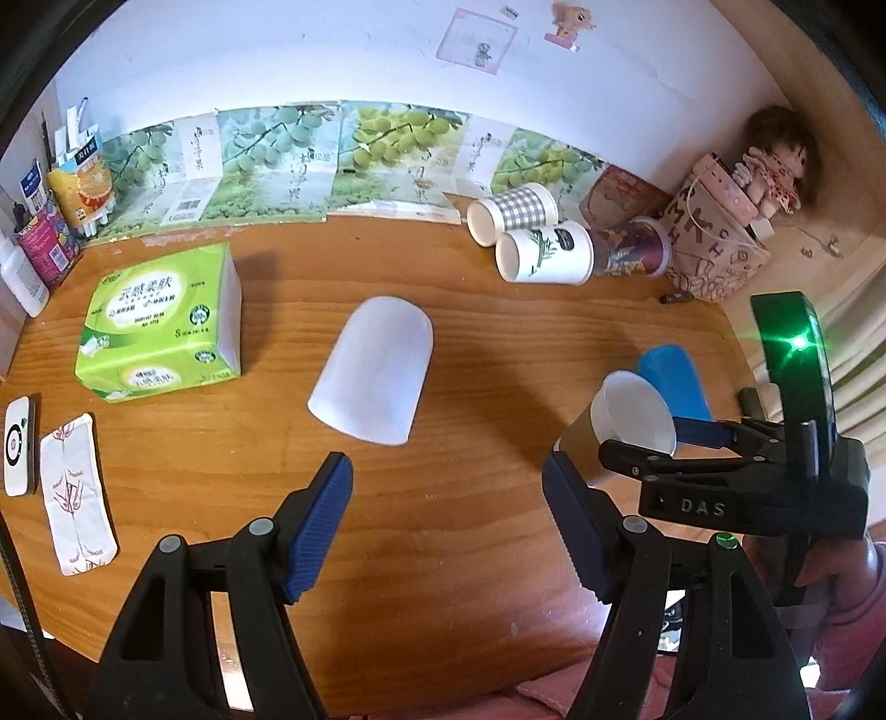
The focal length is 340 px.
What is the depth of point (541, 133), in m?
0.350
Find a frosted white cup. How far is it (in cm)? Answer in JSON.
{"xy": [367, 391], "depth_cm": 19.5}
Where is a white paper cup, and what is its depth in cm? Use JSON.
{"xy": [527, 206], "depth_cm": 32.8}
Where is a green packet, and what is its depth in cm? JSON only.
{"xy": [161, 328], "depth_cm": 15.9}
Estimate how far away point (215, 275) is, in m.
0.186
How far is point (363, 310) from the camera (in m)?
0.226
